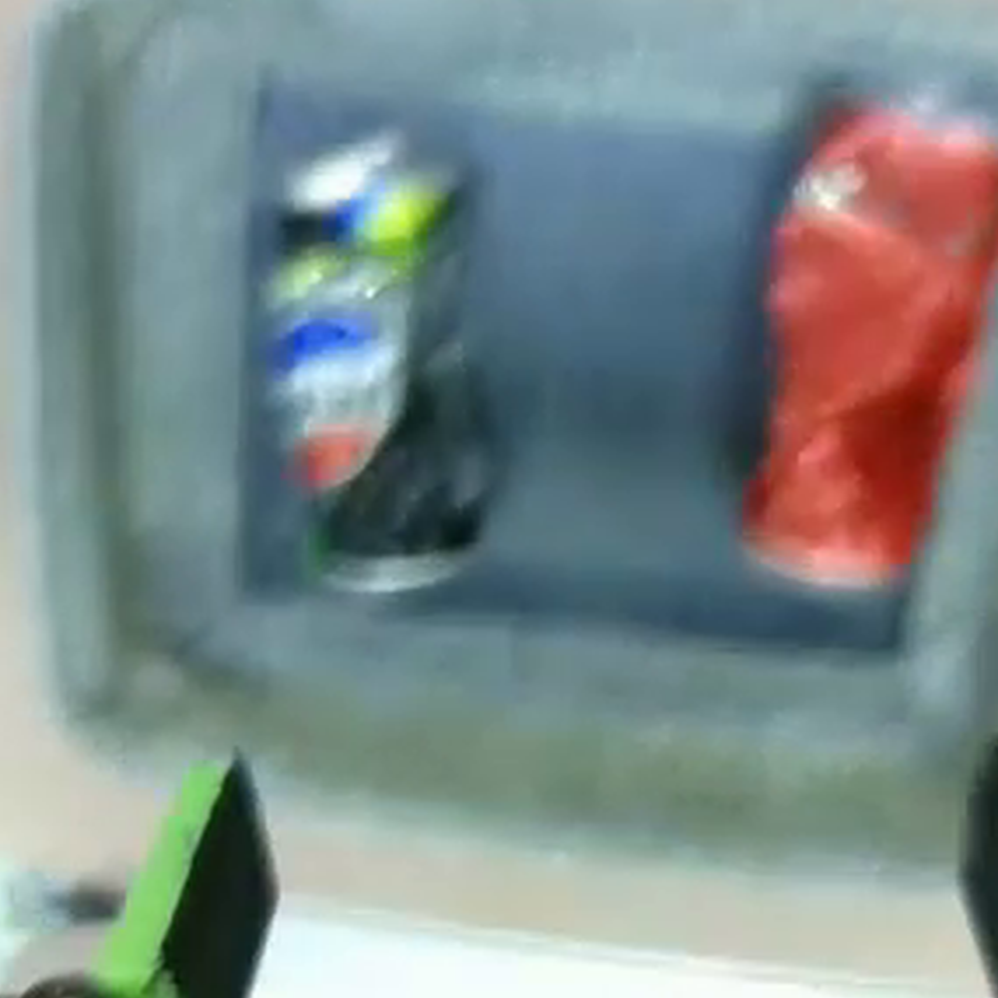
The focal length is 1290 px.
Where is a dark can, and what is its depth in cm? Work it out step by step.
Position in the image: (372, 386)
Opposite edges: (353, 143), (396, 590)
Size in the image = √((396 − 353)² + (590 − 143)²) = 449 px
Actual size ≈ 11.7 cm
Depth = focal length × actual size / size in the image = 1290 × 11.7 / 449 = 33.6 cm
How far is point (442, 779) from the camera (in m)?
0.360
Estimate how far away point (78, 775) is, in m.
0.431
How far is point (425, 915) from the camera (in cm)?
43.3
